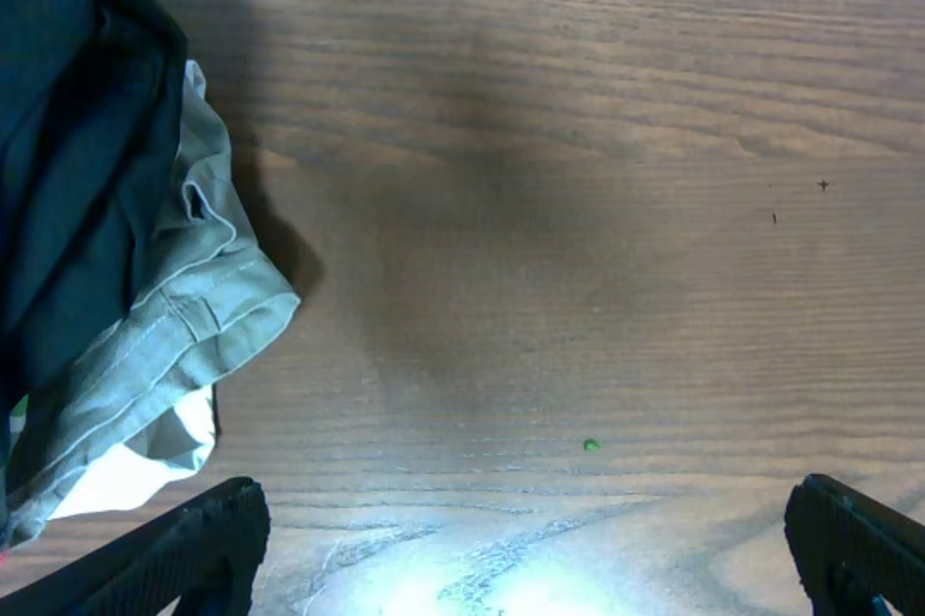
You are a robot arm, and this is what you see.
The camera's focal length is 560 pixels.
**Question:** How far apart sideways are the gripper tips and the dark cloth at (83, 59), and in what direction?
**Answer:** Taken left-right from the claw, the dark cloth at (83, 59) is located 12.5 cm to the left.

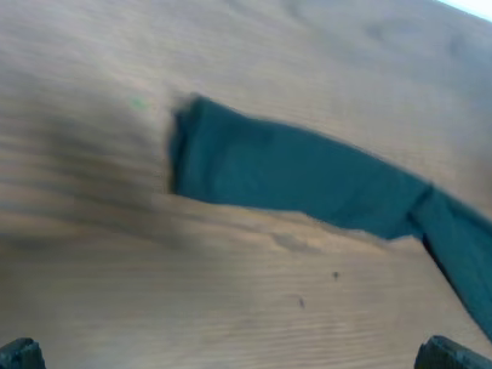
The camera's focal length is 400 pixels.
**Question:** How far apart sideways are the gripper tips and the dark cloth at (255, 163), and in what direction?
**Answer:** Taken left-right from the claw, the dark cloth at (255, 163) is located 1.7 cm to the right.

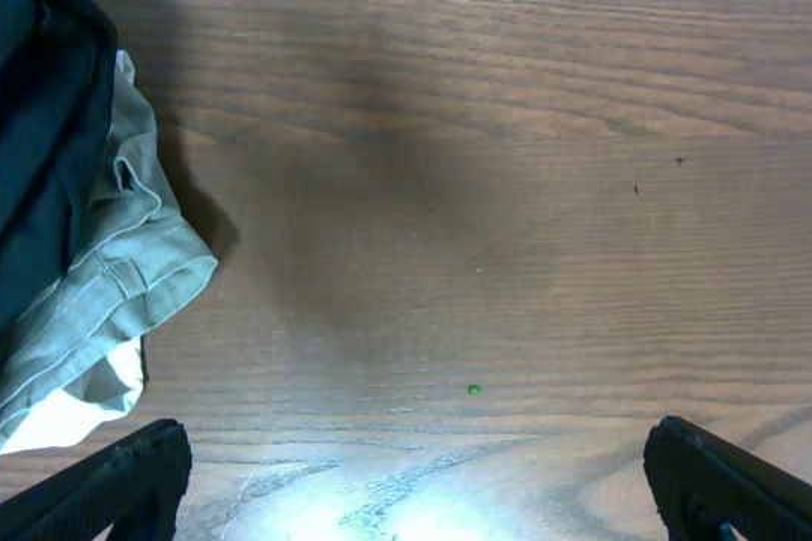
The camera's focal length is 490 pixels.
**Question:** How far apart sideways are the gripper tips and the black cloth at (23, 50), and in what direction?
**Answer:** Taken left-right from the claw, the black cloth at (23, 50) is located 12.6 cm to the left.

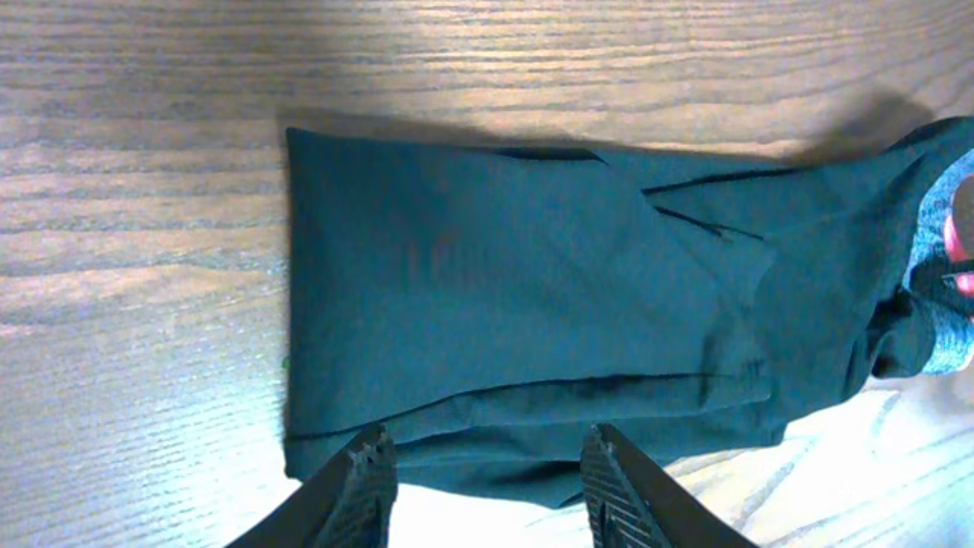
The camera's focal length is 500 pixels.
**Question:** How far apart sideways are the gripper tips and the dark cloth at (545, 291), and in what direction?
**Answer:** Taken left-right from the claw, the dark cloth at (545, 291) is located 2.8 cm to the right.

